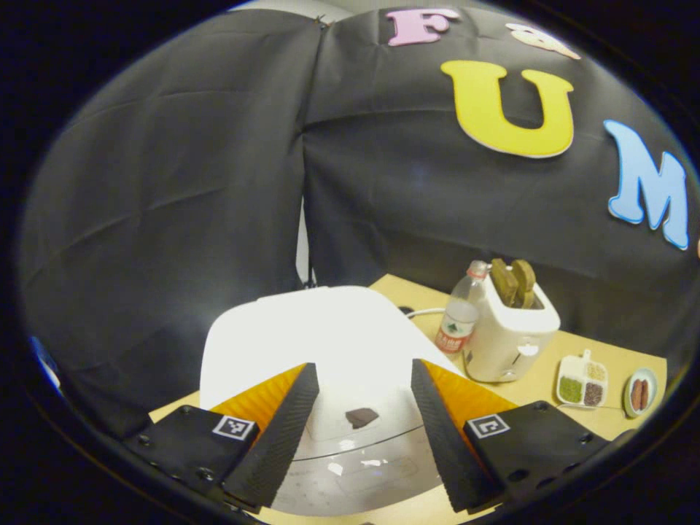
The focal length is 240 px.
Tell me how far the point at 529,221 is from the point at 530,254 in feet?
0.310

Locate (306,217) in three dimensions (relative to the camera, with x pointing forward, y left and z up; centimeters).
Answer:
(85.5, 16.5, 19.3)

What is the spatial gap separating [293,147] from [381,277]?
57.5 centimetres

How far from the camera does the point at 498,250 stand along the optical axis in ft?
1.630

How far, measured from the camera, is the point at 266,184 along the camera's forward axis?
63.3 cm

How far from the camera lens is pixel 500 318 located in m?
0.301

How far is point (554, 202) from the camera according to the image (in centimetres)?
36.2

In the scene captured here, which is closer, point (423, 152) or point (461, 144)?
point (461, 144)

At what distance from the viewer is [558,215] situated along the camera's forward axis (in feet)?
1.202

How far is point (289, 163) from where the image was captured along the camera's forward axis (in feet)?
2.170

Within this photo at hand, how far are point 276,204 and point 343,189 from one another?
0.707 ft

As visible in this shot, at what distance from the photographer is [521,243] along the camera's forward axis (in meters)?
0.455

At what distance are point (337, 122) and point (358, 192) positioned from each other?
271 millimetres

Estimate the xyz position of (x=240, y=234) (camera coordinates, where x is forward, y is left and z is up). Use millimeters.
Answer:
(626, 321, 95)

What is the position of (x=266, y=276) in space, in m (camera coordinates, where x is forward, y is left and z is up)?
(0.724, 0.273, -0.051)

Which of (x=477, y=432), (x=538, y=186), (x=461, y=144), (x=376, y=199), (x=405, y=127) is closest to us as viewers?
(x=477, y=432)

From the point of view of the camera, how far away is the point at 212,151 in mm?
484

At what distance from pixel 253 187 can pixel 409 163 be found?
1.451ft

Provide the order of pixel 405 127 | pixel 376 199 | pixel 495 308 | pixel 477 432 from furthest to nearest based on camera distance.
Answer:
pixel 376 199 → pixel 405 127 → pixel 495 308 → pixel 477 432

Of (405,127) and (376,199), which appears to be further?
(376,199)

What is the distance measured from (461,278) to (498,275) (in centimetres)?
21.5

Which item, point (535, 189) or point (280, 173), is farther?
point (280, 173)

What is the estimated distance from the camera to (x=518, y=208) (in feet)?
1.405
